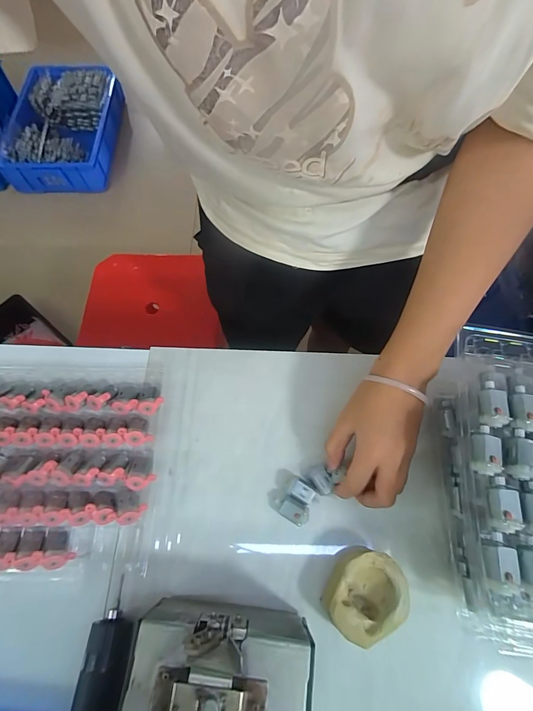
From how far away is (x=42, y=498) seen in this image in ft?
1.14

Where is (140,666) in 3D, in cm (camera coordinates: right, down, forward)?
(-8.5, 21.1, 24.4)

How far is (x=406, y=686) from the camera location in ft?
1.01

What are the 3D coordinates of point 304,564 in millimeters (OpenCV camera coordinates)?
(35, 195, 336)

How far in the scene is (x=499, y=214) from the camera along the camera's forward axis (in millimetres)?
260

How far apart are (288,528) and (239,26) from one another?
14.38 inches

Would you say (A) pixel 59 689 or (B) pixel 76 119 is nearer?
(A) pixel 59 689

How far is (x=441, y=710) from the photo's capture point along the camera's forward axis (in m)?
0.30

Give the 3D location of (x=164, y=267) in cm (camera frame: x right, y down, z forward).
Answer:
(-23.8, -20.6, 84.2)

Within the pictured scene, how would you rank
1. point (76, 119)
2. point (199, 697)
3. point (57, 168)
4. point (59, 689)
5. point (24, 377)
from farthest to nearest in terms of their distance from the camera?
point (76, 119) → point (57, 168) → point (24, 377) → point (59, 689) → point (199, 697)

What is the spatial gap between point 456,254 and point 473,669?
347 millimetres

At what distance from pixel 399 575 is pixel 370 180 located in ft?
1.05

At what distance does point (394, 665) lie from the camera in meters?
0.31

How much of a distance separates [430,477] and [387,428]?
0.09m

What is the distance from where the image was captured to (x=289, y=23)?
15.1 centimetres

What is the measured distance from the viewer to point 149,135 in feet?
5.89

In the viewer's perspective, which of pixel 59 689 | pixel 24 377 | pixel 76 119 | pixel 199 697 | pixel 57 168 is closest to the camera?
pixel 199 697

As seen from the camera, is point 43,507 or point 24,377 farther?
point 24,377

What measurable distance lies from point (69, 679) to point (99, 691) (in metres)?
0.05

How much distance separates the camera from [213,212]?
1.264 feet

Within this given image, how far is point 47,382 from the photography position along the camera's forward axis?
0.40 m

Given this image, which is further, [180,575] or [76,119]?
[76,119]

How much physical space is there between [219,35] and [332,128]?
72 millimetres
